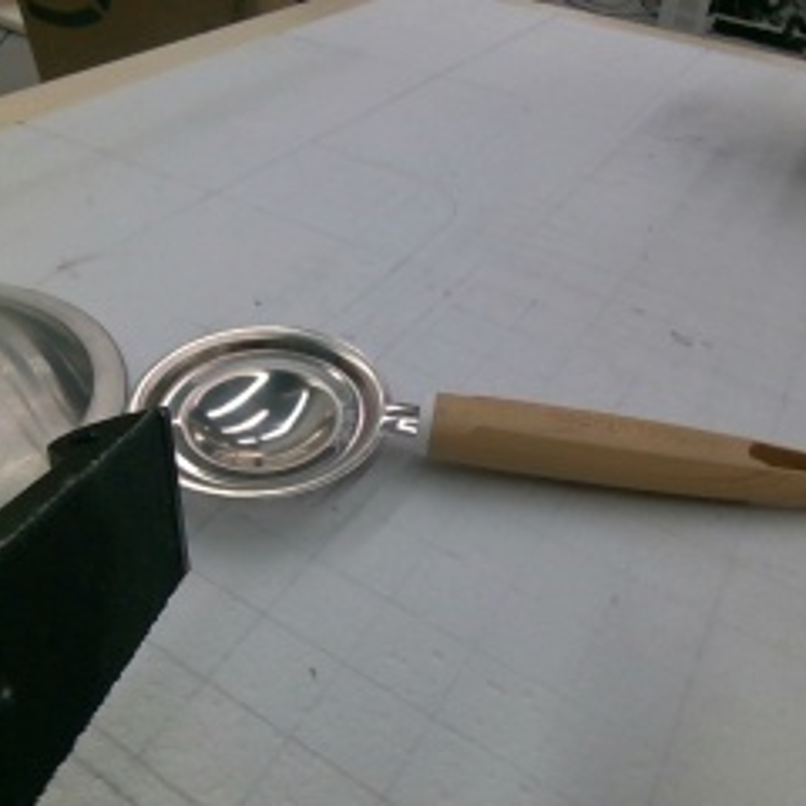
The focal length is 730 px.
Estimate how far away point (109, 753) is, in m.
0.149
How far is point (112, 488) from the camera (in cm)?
7.9
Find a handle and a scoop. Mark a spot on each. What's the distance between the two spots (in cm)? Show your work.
Handle: at (518, 438), depth ≈ 20.4 cm
Scoop: at (270, 394), depth ≈ 21.8 cm
Difference in the image plane ≈ 7.4 cm
Depth difference = 21.8 − 20.4 = 1.4 cm
Total distance = √(difference in the image plane² + depth difference²) = √(7.4² + 1.4²) = 7.5 cm
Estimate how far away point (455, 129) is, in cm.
40.3
